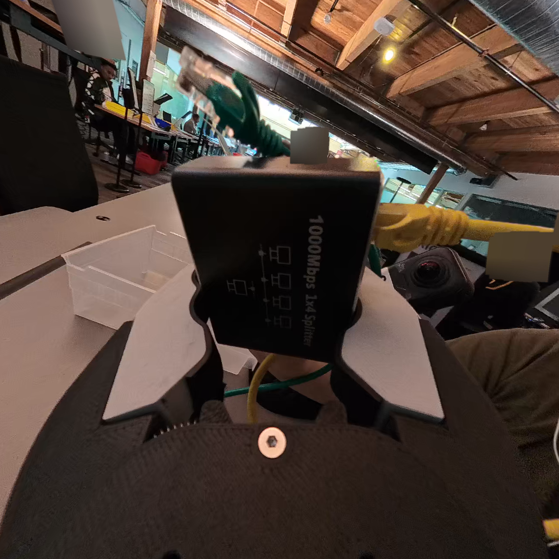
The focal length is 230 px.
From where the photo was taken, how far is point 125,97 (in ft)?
10.38

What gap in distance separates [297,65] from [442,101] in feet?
10.10

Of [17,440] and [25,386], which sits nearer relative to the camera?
[17,440]

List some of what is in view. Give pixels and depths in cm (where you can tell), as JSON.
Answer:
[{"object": "black switch", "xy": [275, 242], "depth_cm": 7.6}, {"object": "white table", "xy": [45, 332], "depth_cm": 31.3}, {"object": "clear plastic bin", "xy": [121, 272]}]

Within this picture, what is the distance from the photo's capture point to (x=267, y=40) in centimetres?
455.7

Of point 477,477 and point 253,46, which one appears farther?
point 253,46

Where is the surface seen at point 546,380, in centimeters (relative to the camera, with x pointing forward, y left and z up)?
(28.5, -32.5, -12.3)

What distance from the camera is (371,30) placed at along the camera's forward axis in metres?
3.35

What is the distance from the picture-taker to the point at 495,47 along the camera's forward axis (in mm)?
2758

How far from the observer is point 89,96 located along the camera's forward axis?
3306 mm

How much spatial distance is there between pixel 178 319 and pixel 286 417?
32.9 cm

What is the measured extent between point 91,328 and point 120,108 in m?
4.39

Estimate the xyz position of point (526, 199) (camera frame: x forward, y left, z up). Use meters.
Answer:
(4.865, -5.131, 1.652)

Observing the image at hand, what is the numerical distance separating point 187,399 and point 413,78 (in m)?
5.98

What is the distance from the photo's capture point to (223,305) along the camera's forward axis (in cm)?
9.8

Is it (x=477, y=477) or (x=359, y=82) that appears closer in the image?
(x=477, y=477)

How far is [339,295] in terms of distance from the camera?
83mm

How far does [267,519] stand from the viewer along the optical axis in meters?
0.04
